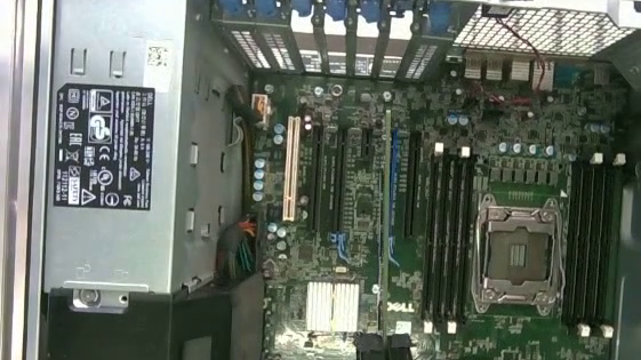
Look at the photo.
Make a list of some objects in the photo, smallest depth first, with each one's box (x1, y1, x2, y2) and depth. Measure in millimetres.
black memory slot: [331, 127, 347, 232], 377 mm
black memory slot: [403, 131, 422, 238], 377 mm
black memory slot: [309, 125, 323, 231], 379 mm
black memory slot: [422, 157, 443, 320], 381 mm
black memory slot: [432, 155, 454, 323], 385 mm
black memory slot: [442, 159, 465, 320], 385 mm
black memory slot: [452, 157, 475, 323], 388 mm
silver CPU socket: [472, 194, 563, 315], 389 mm
black memory slot: [562, 162, 582, 326], 391 mm
black memory slot: [584, 166, 608, 323], 391 mm
black memory slot: [575, 166, 595, 322], 392 mm
black memory slot: [593, 168, 620, 325], 392 mm

